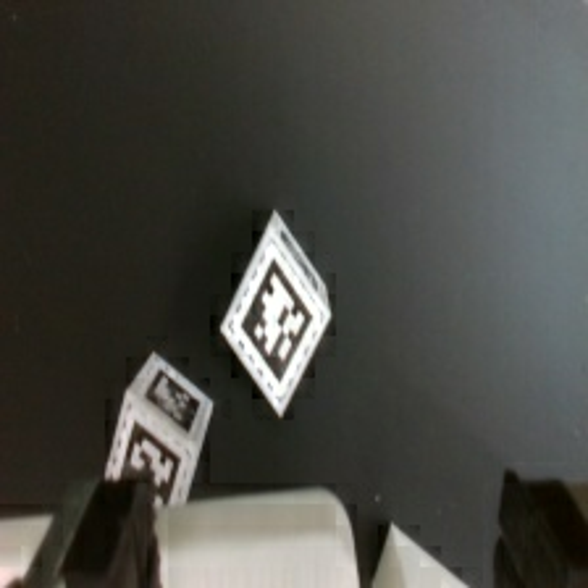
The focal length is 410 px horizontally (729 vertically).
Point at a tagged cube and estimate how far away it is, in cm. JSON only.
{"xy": [279, 316], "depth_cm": 15.8}
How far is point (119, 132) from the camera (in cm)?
17.9
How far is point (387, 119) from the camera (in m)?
0.179
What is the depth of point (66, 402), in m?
0.193
